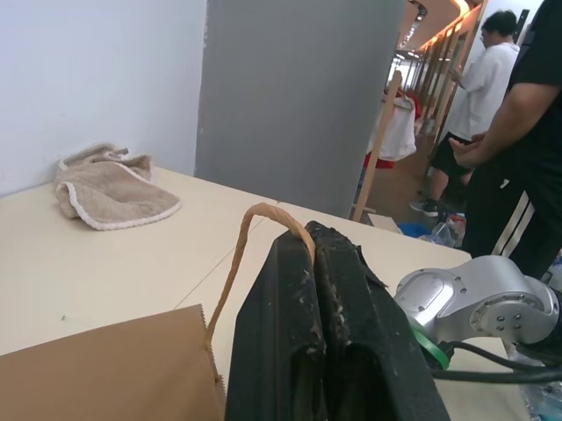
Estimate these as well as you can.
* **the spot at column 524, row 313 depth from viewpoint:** 0.265m
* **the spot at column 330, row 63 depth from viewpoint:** 0.884m
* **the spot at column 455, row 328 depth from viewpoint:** 0.272m
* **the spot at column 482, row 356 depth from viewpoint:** 0.384m
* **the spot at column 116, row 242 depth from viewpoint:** 0.500m
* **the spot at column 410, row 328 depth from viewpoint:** 0.062m
